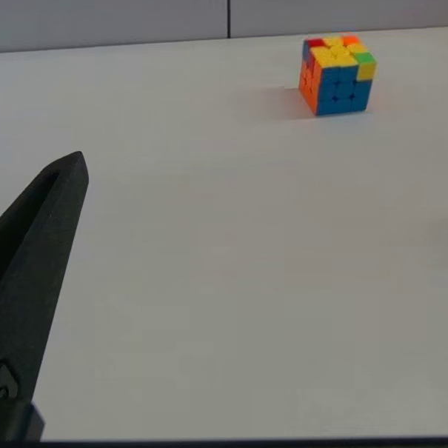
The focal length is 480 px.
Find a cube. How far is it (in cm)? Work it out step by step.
Location: (337, 71)
Edge pixels: (333, 35), (341, 113)
Span in pixels = √((341 - 333)² + (113 - 35)²) = 78 px
Actual span ≈ 7.7 cm
Distance from the camera = focal length × actual span / span in pixels = 480 × 7.7 / 78 = 47.4 cm
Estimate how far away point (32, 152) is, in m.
0.437
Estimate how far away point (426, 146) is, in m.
0.447
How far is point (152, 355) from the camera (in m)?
0.297
